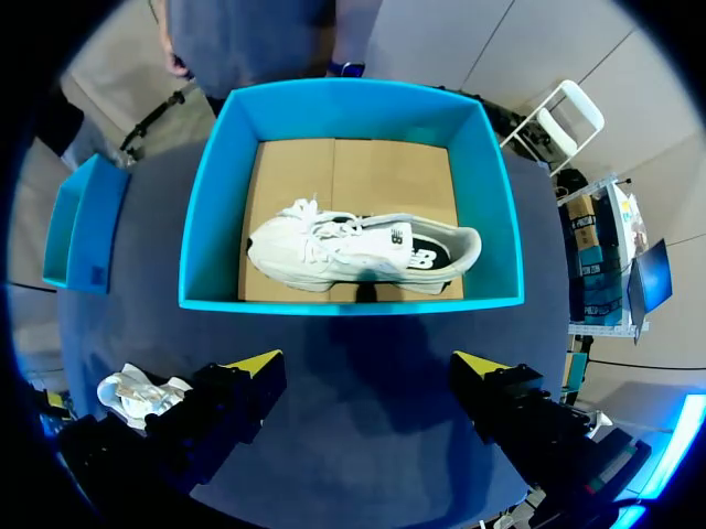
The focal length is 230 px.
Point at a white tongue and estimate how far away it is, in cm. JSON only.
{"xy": [386, 241], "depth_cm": 24.5}
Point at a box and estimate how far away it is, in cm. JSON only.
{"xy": [307, 109], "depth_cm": 28.3}
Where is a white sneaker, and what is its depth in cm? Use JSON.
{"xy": [310, 248], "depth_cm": 25.0}
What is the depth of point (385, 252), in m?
0.240
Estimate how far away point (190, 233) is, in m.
0.190
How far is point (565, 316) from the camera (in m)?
0.383
